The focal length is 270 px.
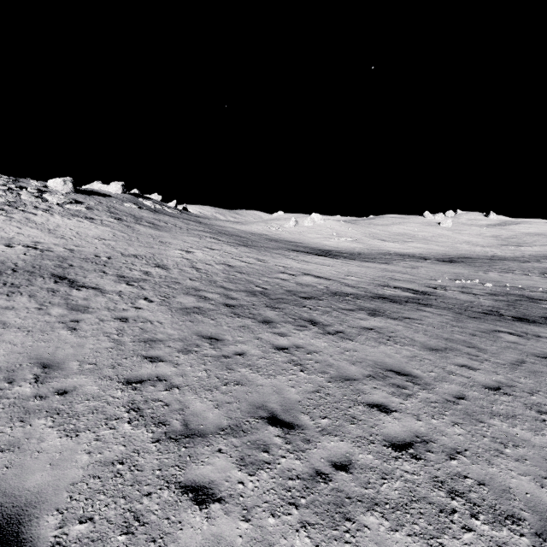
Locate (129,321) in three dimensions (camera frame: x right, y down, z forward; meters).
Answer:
(-5.03, 1.69, 9.55)

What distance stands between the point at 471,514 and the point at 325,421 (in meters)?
2.49

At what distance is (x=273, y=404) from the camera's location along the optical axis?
599 centimetres

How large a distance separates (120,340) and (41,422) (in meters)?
3.31

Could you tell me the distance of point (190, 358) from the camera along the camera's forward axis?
7562 millimetres

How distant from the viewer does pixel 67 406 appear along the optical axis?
5.46 meters

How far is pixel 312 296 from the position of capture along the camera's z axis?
47.7ft

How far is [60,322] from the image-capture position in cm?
902

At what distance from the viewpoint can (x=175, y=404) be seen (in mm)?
5754

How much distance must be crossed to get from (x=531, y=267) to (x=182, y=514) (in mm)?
48242

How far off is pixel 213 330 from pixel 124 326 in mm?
2950

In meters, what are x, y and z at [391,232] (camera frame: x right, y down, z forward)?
(30.84, -10.58, 71.25)

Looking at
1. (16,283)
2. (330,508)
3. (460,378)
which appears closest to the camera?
(330,508)

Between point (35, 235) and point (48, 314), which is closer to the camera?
point (48, 314)

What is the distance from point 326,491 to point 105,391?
4.88m

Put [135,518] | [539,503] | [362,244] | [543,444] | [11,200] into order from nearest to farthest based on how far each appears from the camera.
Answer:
[135,518], [539,503], [543,444], [11,200], [362,244]

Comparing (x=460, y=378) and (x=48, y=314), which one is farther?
(x=48, y=314)

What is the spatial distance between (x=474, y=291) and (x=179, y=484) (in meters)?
21.9

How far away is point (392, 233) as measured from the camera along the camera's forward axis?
229ft

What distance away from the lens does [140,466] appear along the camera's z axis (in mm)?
4340

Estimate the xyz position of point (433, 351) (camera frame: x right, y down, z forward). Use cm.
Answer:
(540, 263, 921)

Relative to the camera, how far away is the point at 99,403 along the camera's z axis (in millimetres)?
5602
